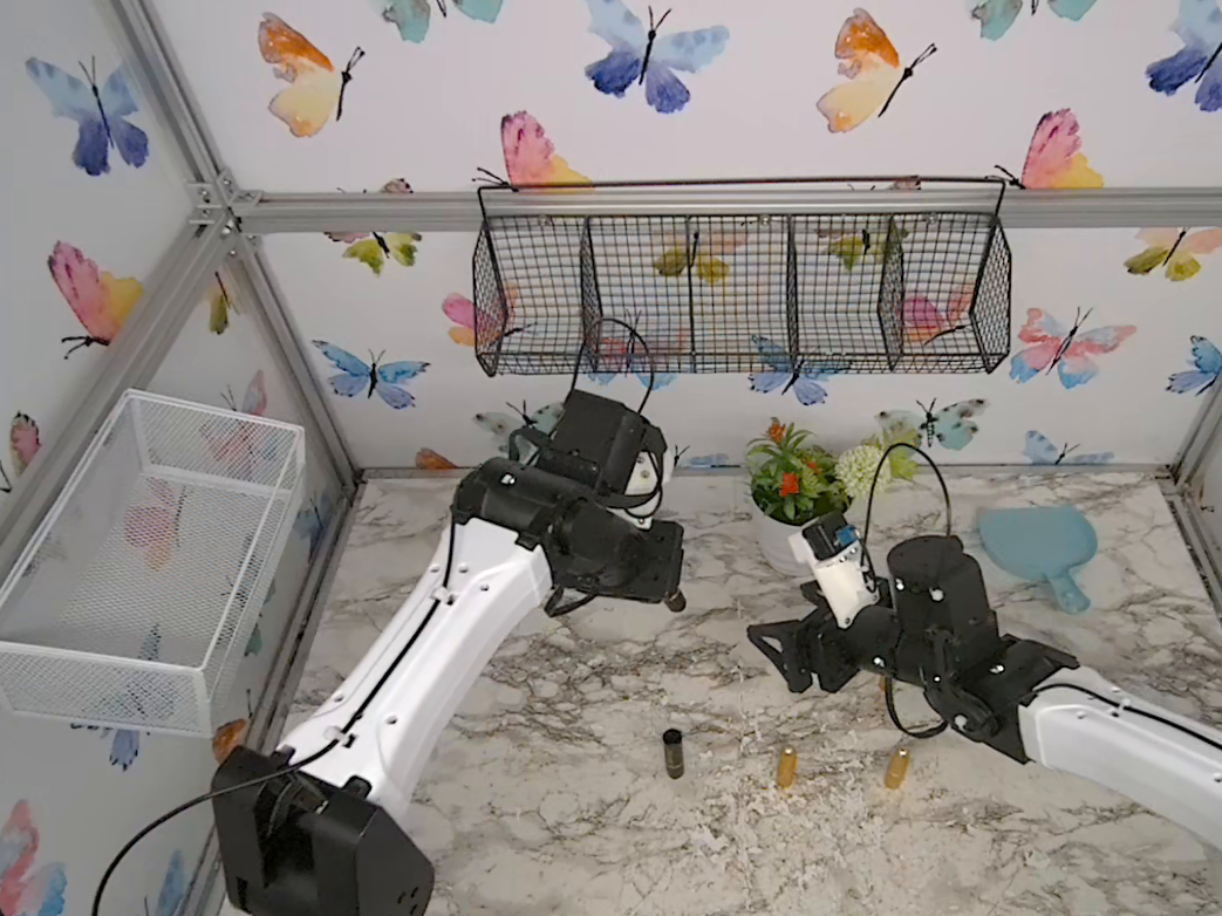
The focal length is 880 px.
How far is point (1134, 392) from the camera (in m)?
1.17
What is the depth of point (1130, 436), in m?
1.23
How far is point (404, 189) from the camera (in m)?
0.96
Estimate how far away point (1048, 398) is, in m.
1.17
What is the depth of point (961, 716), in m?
0.64
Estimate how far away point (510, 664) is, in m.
1.04
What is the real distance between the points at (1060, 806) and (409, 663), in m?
0.72
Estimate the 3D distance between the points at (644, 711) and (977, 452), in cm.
60.5
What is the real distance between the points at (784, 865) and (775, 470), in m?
0.42
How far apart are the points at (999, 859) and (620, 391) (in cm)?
72.6
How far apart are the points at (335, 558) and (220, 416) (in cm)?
44.6
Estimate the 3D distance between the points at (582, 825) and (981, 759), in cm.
43.3
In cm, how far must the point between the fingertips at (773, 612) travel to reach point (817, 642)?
10.9
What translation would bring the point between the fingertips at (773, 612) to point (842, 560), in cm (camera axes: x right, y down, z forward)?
5.1, -5.0, -11.0
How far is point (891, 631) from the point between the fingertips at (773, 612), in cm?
14.7
